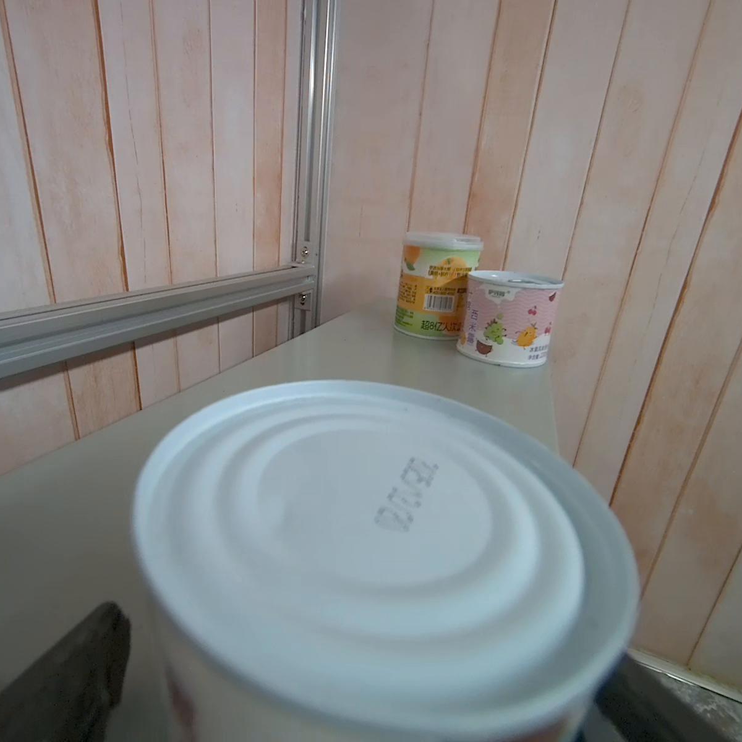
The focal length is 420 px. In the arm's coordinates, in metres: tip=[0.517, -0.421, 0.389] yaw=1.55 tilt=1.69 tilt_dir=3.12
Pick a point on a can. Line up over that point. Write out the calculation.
Can: at (392, 570)
Where the gripper would land: (324, 623)
Offset right in the picture ≈ 0.009 m
Offset up in the picture ≈ -0.027 m (as if seen from straight overhead; perspective puts the point's pixel above the landing spot)
Picture right, in the arm's axes = (cos(yaw), sin(yaw)) = (cos(1.55), sin(1.55)) = (0.021, 1.000)
Picture up, in the arm's axes = (-sin(yaw), cos(yaw)) = (-1.000, 0.021)
Move = offset right × picture right + offset up × picture up = 0.009 × (0.021, 1.000) + (-0.027) × (-1.000, 0.021) = (0.027, 0.008) m
Target = tip + move = (0.517, -0.421) + (0.027, 0.008) = (0.544, -0.413) m
Distance to move = √(0.027² + 0.008²) = 0.028 m
Lined up already (within 0.02 m)? 0.028 ≥ 0.02, so no
